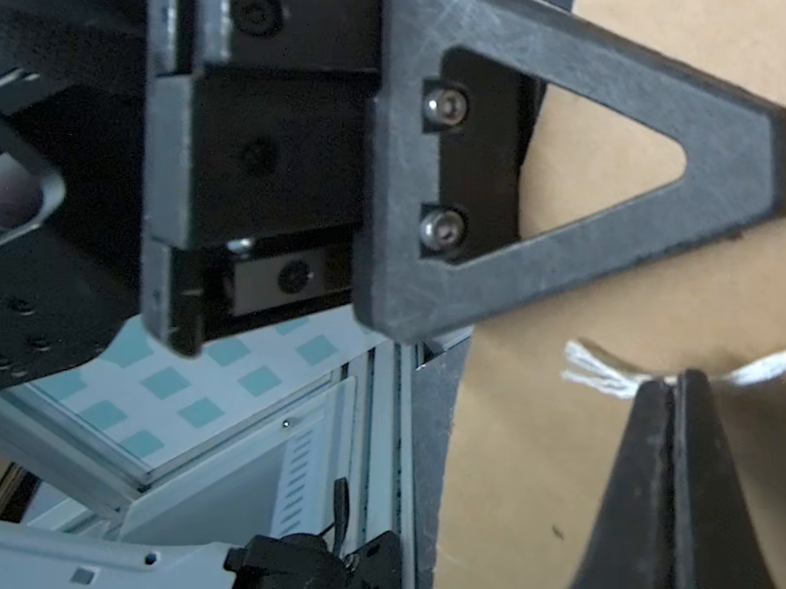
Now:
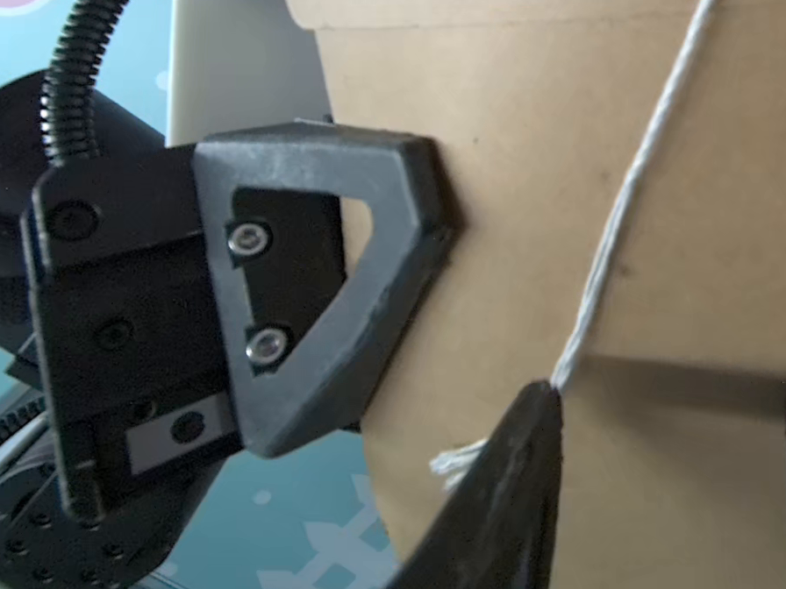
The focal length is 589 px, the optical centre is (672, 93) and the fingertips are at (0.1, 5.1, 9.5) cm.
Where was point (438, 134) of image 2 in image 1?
out of view
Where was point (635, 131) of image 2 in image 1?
out of view
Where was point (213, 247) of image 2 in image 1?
[394, 96]
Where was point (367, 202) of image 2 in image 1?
[682, 144]
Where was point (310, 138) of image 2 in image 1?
[596, 37]
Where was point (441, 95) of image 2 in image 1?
out of view
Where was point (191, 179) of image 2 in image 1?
[379, 7]
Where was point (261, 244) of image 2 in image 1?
[460, 115]
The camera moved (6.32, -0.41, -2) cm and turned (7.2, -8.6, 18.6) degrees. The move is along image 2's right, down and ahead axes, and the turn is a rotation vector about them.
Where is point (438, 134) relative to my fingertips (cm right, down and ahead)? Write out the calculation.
In image 1: out of view, so can't triangulate
Estimated depth ~ 9.6 cm
Right of the camera = (x - centre x) * depth / focal length = (438 - 672) * 9.6 / 589 = -3.8 cm
Down from the camera = (y - centre y) * depth / focal length = (134 - 93) * 9.6 / 589 = 0.7 cm
Offset = (right, down, depth) - fingertips = (-3.8, 0.7, 9.6) - (0.1, 5.1, 9.5) = (-3.9, -4.4, 0.1) cm
If I closed now, would that point be between the fingertips? no
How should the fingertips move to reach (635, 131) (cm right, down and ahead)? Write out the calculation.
In image 1: out of view, so can't triangulate
Estimated depth ~ 7.7 cm
Right of the camera = (x - centre x) * depth / focal length = (635 - 672) * 7.7 / 589 = -0.5 cm
Down from the camera = (y - centre y) * depth / focal length = (131 - 93) * 7.7 / 589 = 0.5 cm
Offset = (right, down, depth) - fingertips = (-0.5, 0.5, 7.7) - (0.1, 5.1, 9.5) = (-0.6, -4.6, -1.8) cm
If I closed now, would that point be between the fingertips? no
